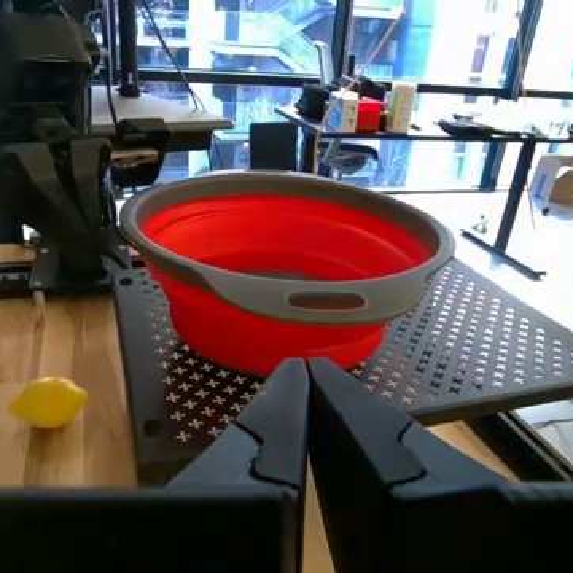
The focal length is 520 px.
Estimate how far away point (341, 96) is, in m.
2.462
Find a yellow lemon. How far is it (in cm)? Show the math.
Location: (50, 403)
Edges: (25, 387), (72, 418)
Size in pixels = √((72 − 25)² + (418 − 387)²) = 56 px
True size ≈ 4.6 cm
Depth = focal length × true size ÷ size in pixels = 520 × 4.6 ÷ 56 = 42.7 cm
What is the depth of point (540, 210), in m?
4.163
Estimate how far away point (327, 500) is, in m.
0.086
